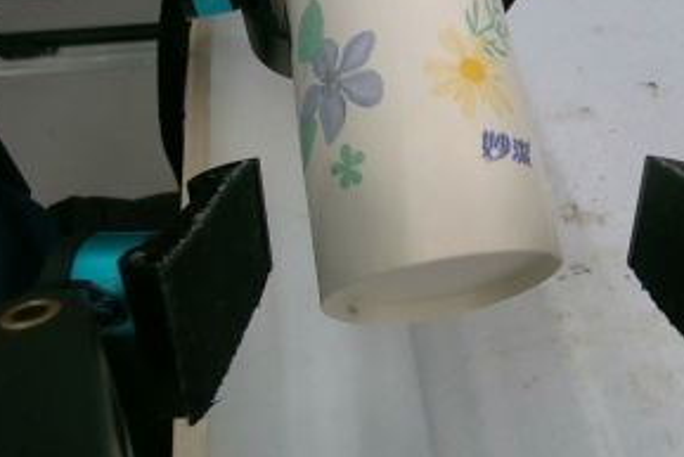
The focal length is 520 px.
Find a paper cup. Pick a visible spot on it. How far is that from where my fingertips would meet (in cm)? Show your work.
Where the fingertips would meet: at (449, 247), depth ≈ 11.2 cm
Paper cup: at (436, 242), depth ≈ 9.6 cm
Forward = object depth − fingertip depth = 9.6 − 11.2 = -1.6 cm
Right of the fingertips ≈ -0.4 cm
Down from the fingertips ≈ -0.2 cm
Total distance = √(forward² + right² + down²) = √((-1.6)² + (-0.4)² + (-0.2)²) = 1.7 cm
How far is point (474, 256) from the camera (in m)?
0.10
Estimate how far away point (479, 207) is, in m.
0.10
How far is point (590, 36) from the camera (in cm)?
33.8
